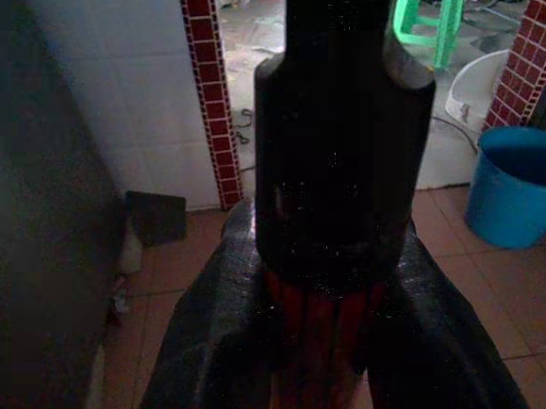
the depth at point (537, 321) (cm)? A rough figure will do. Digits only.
88
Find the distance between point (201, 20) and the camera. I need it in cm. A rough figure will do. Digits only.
84
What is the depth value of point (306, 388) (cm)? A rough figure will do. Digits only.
8
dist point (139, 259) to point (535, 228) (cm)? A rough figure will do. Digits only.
103
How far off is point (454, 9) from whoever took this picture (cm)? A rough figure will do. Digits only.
172
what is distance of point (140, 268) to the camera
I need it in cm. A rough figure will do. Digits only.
105
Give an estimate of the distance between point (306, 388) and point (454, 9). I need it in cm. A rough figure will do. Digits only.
207
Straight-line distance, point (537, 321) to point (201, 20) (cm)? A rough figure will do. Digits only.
103
